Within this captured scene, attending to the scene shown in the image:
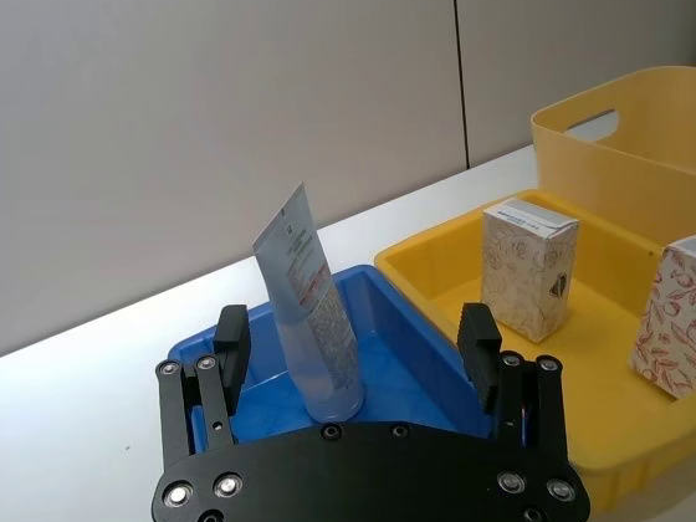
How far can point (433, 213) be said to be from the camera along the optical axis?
0.572m

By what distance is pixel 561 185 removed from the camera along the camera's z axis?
1.406 feet

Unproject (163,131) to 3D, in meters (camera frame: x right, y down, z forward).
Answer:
(-0.171, -0.120, 0.447)

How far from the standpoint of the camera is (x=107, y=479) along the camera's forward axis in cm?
33.2

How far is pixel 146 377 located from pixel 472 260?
0.301 metres

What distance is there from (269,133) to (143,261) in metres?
0.184

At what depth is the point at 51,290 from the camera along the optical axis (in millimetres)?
466

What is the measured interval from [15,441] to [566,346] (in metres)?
0.426

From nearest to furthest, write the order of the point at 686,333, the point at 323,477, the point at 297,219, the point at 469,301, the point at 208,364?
the point at 323,477, the point at 208,364, the point at 297,219, the point at 686,333, the point at 469,301

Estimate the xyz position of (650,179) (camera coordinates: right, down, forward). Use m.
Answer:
(0.216, -0.058, 0.351)

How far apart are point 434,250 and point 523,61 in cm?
34.1

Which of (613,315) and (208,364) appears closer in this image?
(208,364)

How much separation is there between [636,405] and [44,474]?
41.0cm

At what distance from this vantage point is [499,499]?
0.105 m

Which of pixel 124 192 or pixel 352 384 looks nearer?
pixel 352 384

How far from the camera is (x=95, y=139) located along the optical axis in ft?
1.386

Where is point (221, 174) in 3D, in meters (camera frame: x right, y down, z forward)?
(-0.128, -0.088, 0.493)

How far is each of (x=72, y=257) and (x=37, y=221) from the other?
0.046 meters

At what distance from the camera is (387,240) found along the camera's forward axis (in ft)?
1.750

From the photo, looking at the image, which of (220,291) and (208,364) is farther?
(220,291)

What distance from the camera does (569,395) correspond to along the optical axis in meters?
0.336

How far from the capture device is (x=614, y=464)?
0.226 meters

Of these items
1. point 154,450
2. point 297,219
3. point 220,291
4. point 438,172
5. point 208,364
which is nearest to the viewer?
point 208,364
